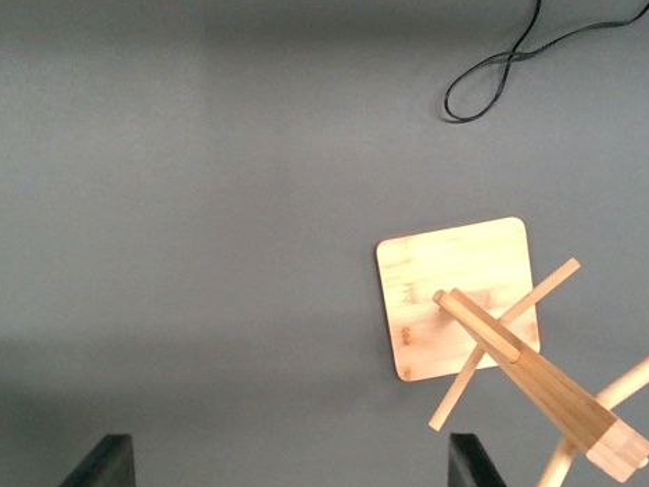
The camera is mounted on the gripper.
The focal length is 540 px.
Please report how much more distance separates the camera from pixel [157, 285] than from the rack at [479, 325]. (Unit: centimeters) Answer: 23.6 centimetres.
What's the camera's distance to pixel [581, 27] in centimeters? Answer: 56.5 centimetres.
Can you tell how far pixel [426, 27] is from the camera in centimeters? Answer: 56.4 centimetres.
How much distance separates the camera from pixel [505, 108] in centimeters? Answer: 57.3 centimetres.
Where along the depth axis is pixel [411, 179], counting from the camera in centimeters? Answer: 58.0 centimetres.
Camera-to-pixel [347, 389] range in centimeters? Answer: 60.5 centimetres.
